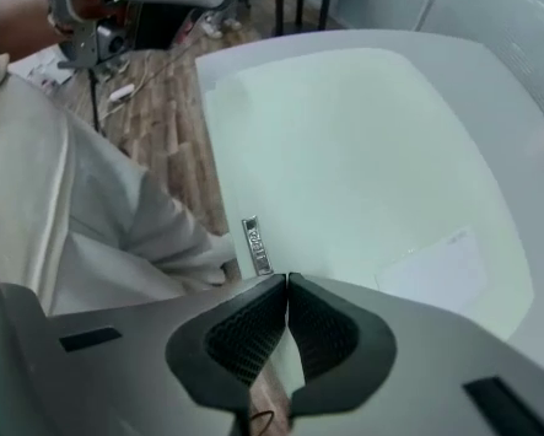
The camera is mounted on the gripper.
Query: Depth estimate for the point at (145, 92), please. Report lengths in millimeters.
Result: 1207 mm
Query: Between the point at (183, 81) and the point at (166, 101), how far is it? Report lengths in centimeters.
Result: 23.0 cm
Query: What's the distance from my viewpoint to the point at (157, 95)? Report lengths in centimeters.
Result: 118.5 cm
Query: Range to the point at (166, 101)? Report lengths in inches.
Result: 45.7 in
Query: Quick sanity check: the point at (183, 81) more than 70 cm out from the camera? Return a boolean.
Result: true
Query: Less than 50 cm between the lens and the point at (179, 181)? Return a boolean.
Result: false
